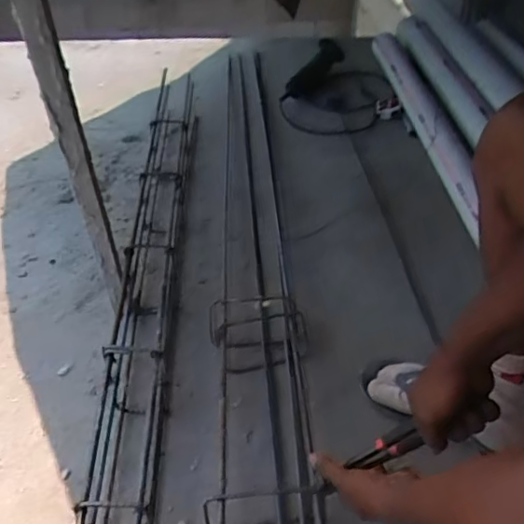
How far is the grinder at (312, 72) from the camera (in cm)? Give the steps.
Edge pixels: (330, 38), (282, 100)
Actual span ≈ 22.0 cm
Span in the image = √((330 − 282)² + (100 − 38)²) = 78 px
Focal length ≈ 560 px
Distance = focal length × actual span / span in the image = 560 × 22.0 / 78 = 157.9 cm
